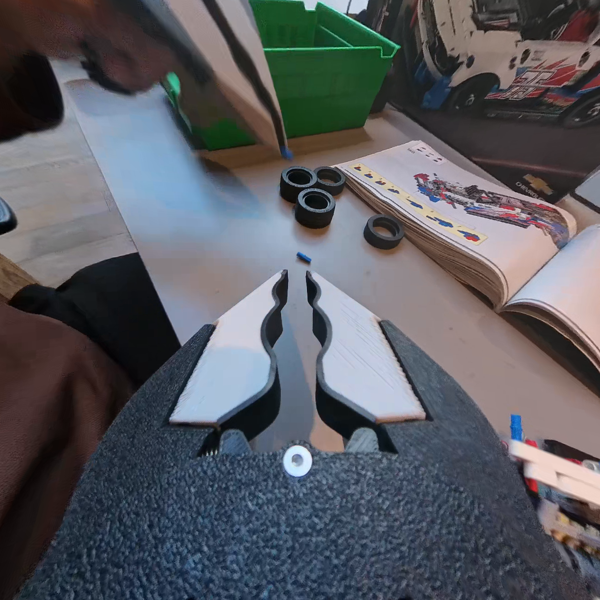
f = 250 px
In this image, the depth of the spot at pixel (x=553, y=6) is roughly 0.284m.
The spot at pixel (x=572, y=308) appears at a camera distance of 0.216m.
Measured from the camera, the green bin seen at (x=324, y=84) is 0.331m away.
In camera coordinates, the pin seen at (x=286, y=152) has a depth of 0.206m.
Judging by eye, the spot at pixel (x=233, y=166) is 0.324m from the camera.
